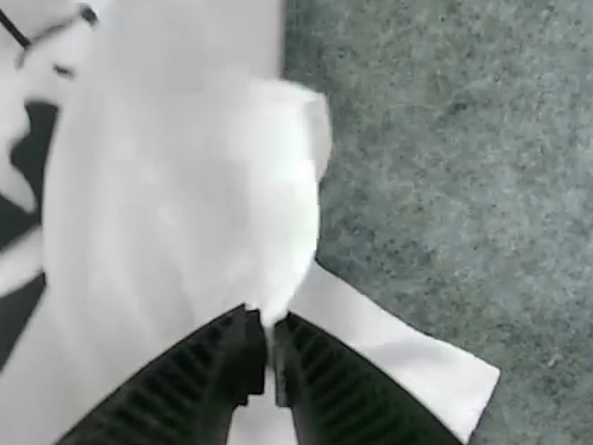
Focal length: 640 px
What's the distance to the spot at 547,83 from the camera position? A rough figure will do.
About 6 inches.
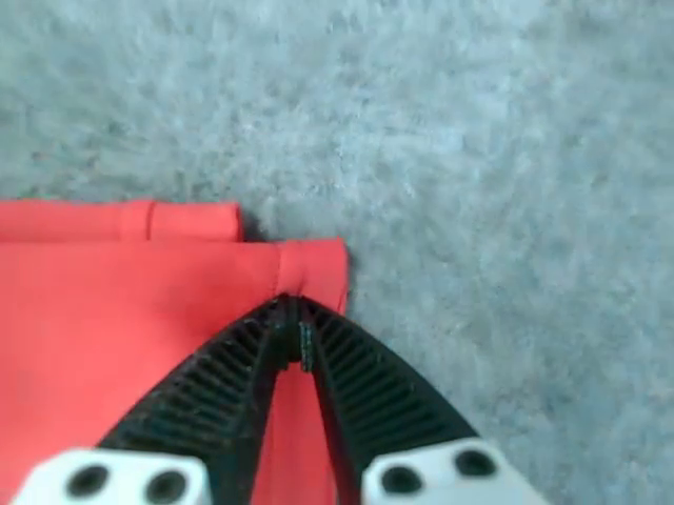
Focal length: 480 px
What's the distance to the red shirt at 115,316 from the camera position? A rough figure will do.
About 5 inches.
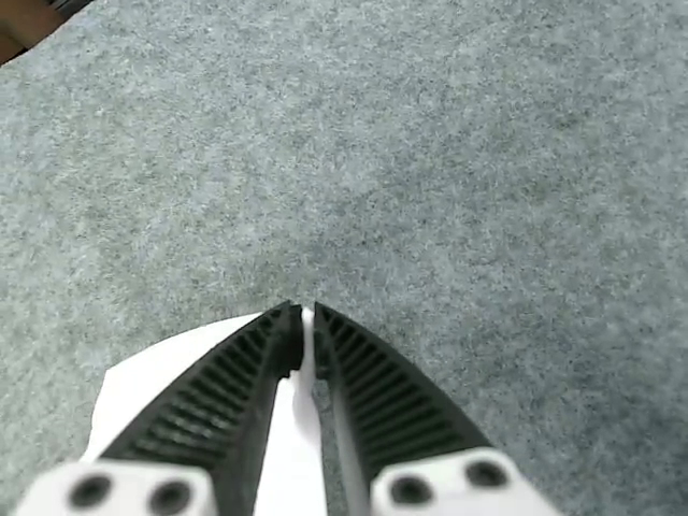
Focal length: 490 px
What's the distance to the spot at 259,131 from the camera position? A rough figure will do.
About 9 inches.
